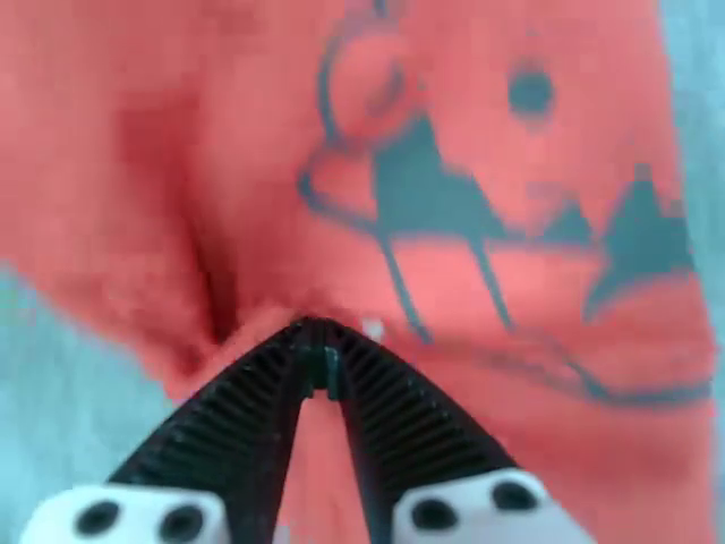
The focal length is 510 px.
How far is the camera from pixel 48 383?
0.160 meters

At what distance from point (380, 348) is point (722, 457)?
94mm

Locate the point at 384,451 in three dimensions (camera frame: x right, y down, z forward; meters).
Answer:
(0.005, 0.033, 0.090)

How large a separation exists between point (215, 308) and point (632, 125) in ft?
0.354

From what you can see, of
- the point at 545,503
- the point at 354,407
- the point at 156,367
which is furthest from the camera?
the point at 156,367

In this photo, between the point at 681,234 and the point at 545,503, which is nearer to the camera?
the point at 545,503

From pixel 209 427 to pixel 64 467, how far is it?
0.401 feet

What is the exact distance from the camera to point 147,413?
0.162m

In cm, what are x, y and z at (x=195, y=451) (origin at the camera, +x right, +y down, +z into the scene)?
(-2.7, 3.2, 8.8)

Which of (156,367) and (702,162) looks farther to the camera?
(156,367)

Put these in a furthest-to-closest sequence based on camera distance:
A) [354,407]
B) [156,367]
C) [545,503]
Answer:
[156,367], [354,407], [545,503]

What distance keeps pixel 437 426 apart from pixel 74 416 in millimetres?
129

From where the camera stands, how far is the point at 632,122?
0.106 meters

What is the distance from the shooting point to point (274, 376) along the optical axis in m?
0.109

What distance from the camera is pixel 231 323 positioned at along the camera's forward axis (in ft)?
0.458

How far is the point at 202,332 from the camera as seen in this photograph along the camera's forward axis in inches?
5.43

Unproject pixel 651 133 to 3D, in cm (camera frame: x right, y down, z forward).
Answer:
(6.1, -2.7, 10.7)

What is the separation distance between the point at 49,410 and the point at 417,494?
14.1cm

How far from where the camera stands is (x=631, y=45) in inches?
3.89

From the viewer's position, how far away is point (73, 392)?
16.1cm

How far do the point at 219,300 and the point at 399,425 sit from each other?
6.4cm

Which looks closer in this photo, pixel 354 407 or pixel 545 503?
pixel 545 503

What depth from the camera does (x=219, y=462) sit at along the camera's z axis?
0.282ft
